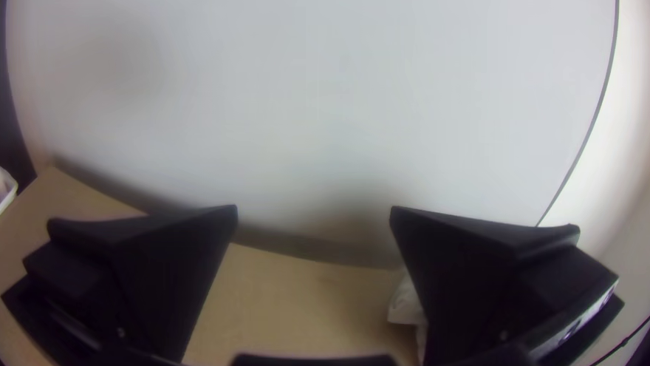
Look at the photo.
Prompt: Check: the spot at (353,17) nearer than 29 inches to camera?
A: Yes B: No
Response: A

Prompt: camera to the spot at (468,168) distance pls
A: 3.0 inches B: 10.1 inches C: 18.3 inches D: 5.5 inches
Response: C

Prompt: What's the depth of the spot at (249,171) in this frame?
A: 2.7 inches B: 5.2 inches C: 20.1 inches D: 10.2 inches
Response: C

